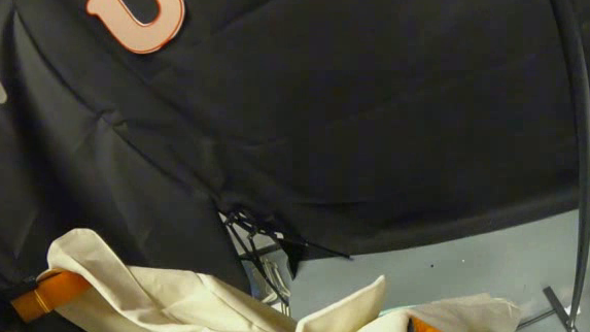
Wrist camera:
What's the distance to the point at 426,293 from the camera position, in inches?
37.5 in

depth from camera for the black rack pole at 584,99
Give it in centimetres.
19.5 cm

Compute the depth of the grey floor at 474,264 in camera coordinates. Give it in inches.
36.4 in

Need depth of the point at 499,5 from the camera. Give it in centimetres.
50.5 cm

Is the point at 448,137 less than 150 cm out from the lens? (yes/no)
yes

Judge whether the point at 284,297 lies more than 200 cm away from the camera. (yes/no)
no

